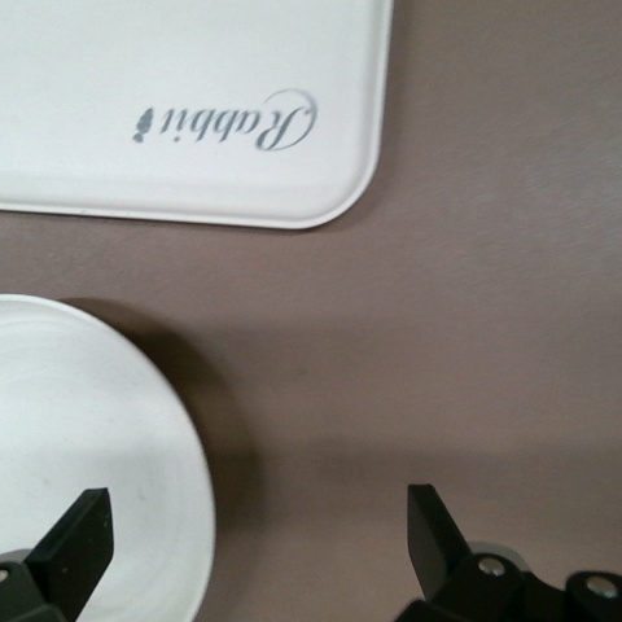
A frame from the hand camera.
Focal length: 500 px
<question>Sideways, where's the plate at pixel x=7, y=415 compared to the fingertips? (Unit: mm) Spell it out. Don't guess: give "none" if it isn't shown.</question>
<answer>left: one hundred thirty-six millimetres</answer>
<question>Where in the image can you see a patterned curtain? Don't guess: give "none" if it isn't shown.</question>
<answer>none</answer>
